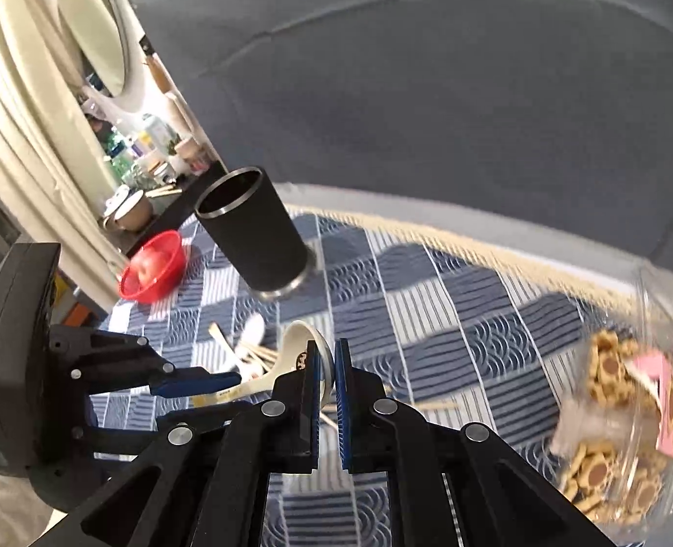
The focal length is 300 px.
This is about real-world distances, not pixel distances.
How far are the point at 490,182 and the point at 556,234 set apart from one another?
0.400ft

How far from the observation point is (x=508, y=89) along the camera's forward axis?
0.24 meters

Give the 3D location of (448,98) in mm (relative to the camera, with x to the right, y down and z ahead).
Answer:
(136, -207, 296)

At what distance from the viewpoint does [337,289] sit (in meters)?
0.41

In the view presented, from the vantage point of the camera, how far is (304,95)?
0.41 metres

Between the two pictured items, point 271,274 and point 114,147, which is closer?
point 271,274

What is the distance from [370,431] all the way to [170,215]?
0.75 m

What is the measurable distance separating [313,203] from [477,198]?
30.1 cm

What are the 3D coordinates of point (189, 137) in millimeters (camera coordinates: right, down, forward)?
(-381, -359, 661)

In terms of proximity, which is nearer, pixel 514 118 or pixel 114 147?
pixel 514 118

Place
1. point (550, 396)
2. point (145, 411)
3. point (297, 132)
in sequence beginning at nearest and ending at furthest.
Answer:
point (550, 396), point (145, 411), point (297, 132)

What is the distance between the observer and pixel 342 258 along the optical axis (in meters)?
0.44

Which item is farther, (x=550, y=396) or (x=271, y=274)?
(x=271, y=274)

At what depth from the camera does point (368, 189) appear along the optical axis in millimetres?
513

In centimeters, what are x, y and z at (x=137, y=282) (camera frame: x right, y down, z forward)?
(-42.0, 1.8, 53.5)

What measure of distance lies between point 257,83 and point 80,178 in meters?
1.00

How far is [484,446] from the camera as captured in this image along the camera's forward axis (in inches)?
2.41

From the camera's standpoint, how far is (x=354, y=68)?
0.33 metres

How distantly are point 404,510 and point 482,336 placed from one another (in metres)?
0.29

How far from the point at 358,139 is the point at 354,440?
0.44 metres

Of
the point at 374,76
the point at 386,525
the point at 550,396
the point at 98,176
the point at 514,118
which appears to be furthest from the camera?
the point at 98,176

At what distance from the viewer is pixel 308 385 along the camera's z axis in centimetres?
9.4

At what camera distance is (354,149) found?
0.45m
